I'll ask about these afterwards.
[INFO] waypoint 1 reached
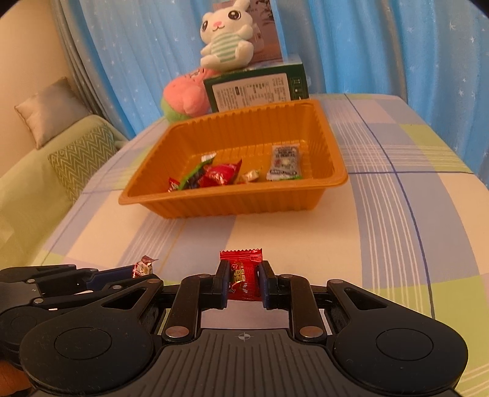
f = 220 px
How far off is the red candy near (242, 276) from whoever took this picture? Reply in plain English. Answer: The red candy near (242, 276) sits 13.5 centimetres from the camera.
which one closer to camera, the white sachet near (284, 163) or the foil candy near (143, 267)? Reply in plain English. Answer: In this photo, of the white sachet near (284, 163) and the foil candy near (143, 267), the one closer to the camera is the foil candy.
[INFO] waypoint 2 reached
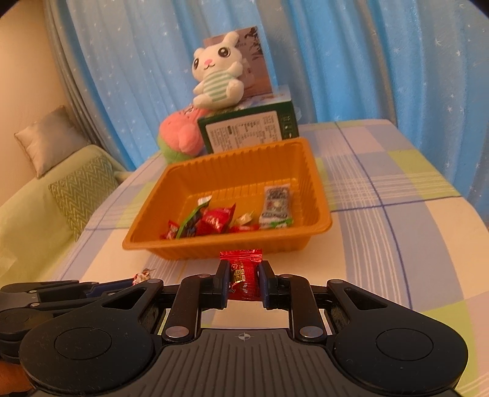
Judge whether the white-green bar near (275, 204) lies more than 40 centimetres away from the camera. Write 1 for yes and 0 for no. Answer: 0
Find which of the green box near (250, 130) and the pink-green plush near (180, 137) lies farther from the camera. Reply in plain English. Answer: Comparing how far the green box near (250, 130) and the pink-green plush near (180, 137) are from the camera, the farther is the pink-green plush.
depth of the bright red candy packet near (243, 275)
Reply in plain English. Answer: The range from the camera to the bright red candy packet near (243, 275) is 13.4 centimetres.
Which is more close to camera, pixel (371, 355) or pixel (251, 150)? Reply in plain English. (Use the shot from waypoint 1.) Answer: Measured from the camera, the closer of pixel (371, 355) and pixel (251, 150) is pixel (371, 355).
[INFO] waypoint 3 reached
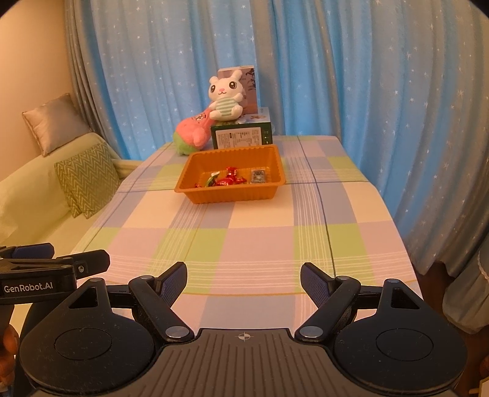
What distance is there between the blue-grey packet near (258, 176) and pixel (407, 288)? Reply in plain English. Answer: From the blue-grey packet near (258, 176) to pixel (407, 288) it is 56.8 centimetres.
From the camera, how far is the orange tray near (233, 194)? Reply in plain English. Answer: The range from the camera to the orange tray near (233, 194) is 56.5 centimetres.
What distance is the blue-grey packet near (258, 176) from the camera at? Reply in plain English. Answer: The estimated depth of the blue-grey packet near (258, 176) from the camera is 62.6 centimetres.
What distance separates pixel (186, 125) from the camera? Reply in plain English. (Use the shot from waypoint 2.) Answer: From where the picture was taken, pixel (186, 125) is about 54.6 centimetres away.
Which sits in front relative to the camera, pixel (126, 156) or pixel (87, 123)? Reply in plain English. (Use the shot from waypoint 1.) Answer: Looking at pixel (126, 156) and pixel (87, 123), what sits nearer the lens is pixel (126, 156).
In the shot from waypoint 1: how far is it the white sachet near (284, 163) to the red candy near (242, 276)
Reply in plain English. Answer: Taking depth into account, the white sachet near (284, 163) and the red candy near (242, 276) are 20.5 centimetres apart.
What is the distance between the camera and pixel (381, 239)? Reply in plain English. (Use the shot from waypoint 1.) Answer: From the lens, pixel (381, 239) is about 21.0 centimetres away.
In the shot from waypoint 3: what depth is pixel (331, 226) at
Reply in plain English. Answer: From where the picture was taken, pixel (331, 226) is about 47.8 centimetres away.
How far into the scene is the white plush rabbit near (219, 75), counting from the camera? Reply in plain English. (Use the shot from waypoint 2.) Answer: The white plush rabbit near (219, 75) sits 41.9 centimetres from the camera.
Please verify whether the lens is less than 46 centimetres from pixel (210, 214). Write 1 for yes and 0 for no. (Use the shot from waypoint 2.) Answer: 1
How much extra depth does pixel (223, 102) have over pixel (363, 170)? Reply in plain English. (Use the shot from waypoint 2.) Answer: The camera's distance to pixel (223, 102) is greater than its distance to pixel (363, 170) by 7.1 centimetres.
